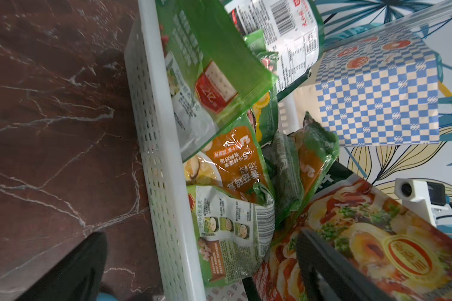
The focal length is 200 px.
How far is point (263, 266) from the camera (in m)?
0.221
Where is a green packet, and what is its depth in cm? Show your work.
Position in the image: (232, 222)
Endpoints: (229, 189), (242, 278)
Size in pixels = sqrt((242 - 229)^2 + (278 - 189)^2) = 90 px
Real size ≈ 10.3 cm
Distance = focal length * real size / size in pixels = 200 * 10.3 / 90 = 22.9 cm
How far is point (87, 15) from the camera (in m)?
0.209
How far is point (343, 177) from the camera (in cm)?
22.6
